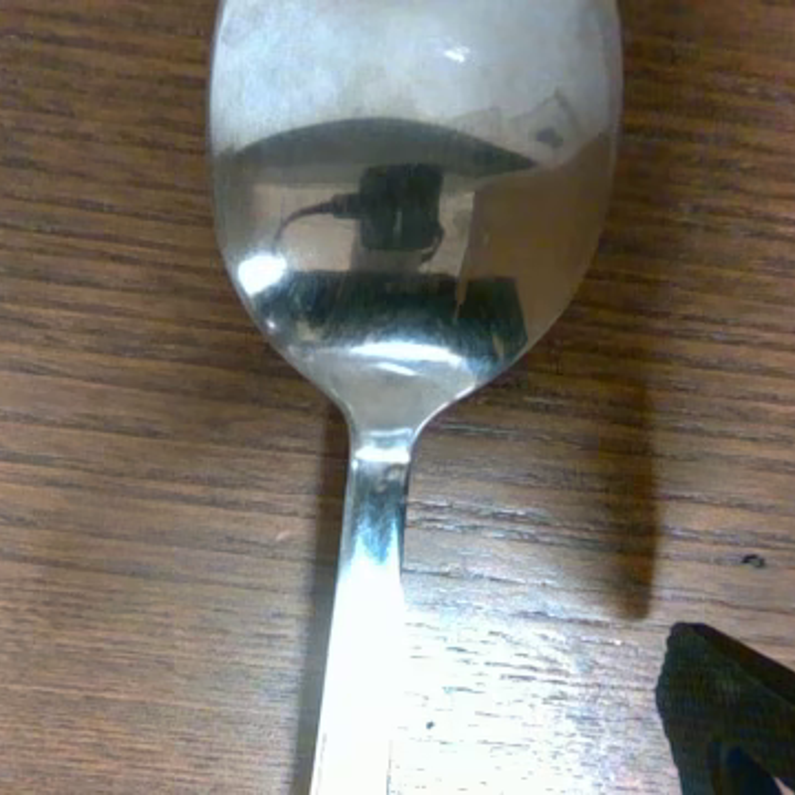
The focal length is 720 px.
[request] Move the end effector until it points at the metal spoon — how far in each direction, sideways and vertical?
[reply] 0.4 inches right and 2.6 inches up
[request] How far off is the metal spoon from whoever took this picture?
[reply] 2.9 inches
